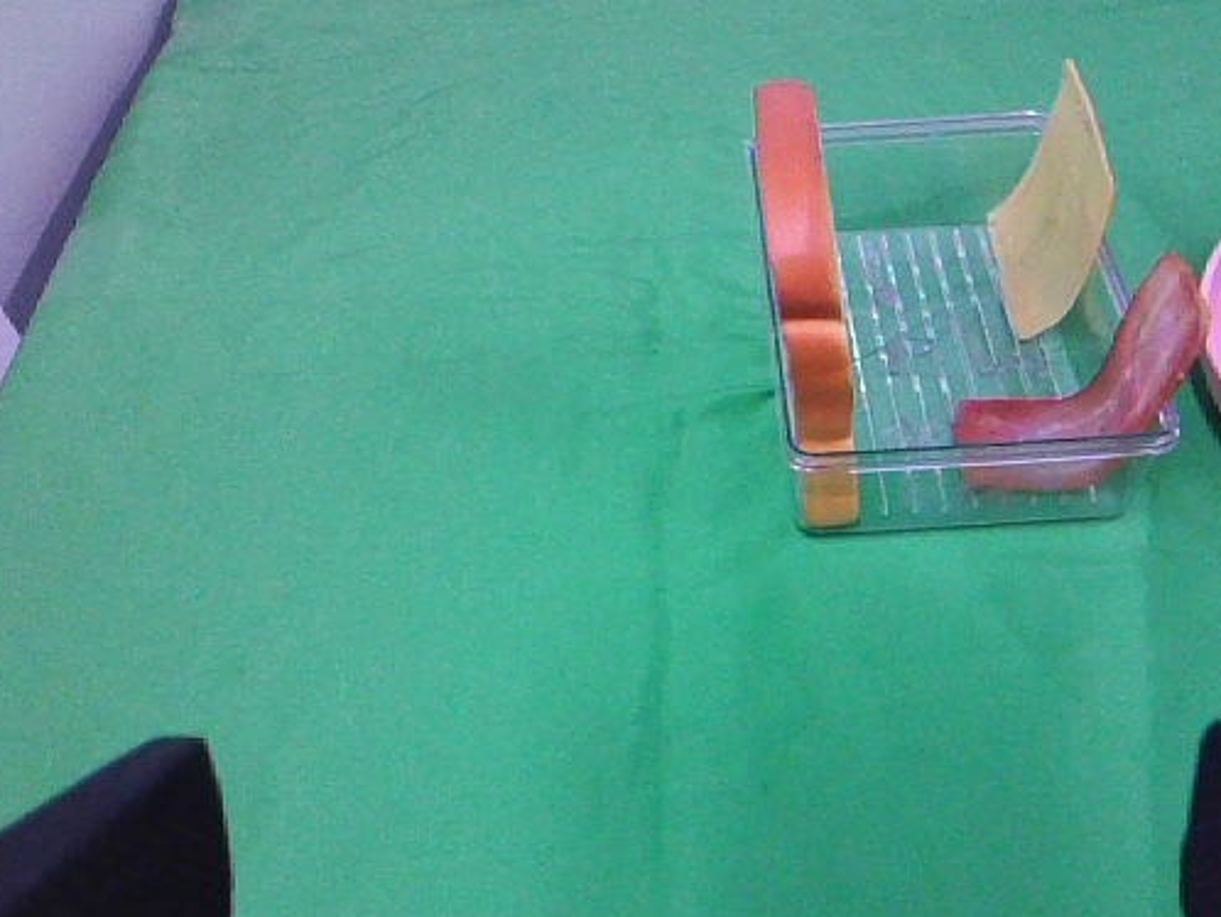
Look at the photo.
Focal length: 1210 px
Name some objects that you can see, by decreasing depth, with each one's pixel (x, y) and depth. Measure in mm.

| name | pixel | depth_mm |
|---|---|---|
| clear plastic container | [930, 332] | 510 |
| tan cheese slice | [1048, 234] | 495 |
| red sausage | [1163, 329] | 408 |

